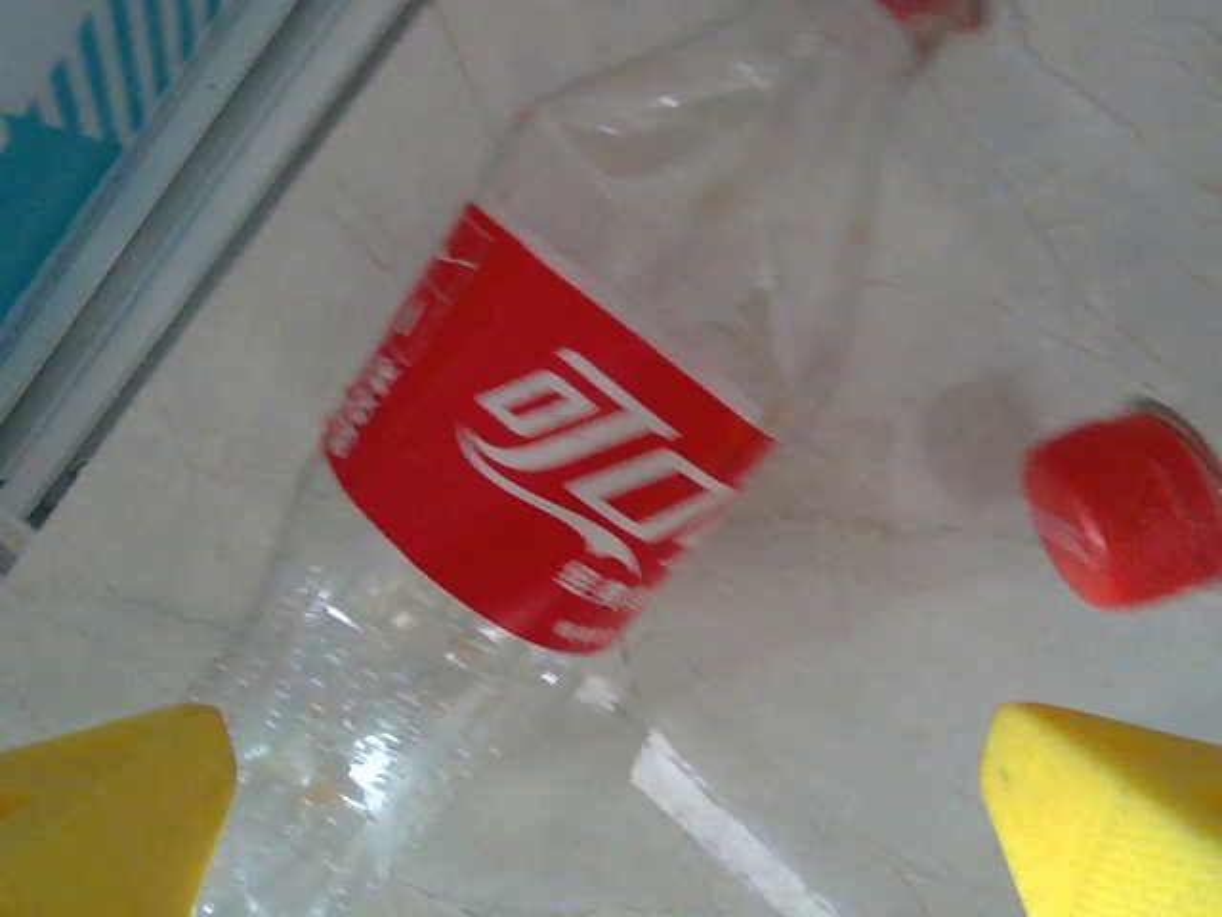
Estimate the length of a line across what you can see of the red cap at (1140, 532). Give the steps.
True span ≈ 2.8 cm
Opposite edges: (1102, 422), (1164, 598)
Span in the image = sqrt((1164 - 1102)^2 + (598 - 422)^2) = 187 px
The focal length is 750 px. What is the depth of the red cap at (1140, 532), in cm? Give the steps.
Distance = focal length * true span / span in the image = 750 * 2.8 / 187 = 11.2 cm
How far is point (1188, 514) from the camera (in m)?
0.108
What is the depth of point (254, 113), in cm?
17.5
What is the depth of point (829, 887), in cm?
17.5
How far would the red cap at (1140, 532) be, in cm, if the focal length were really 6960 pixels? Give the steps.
Distance = focal length * true span / span in the image = 6960 * 2.8 / 187 = 104.2 cm
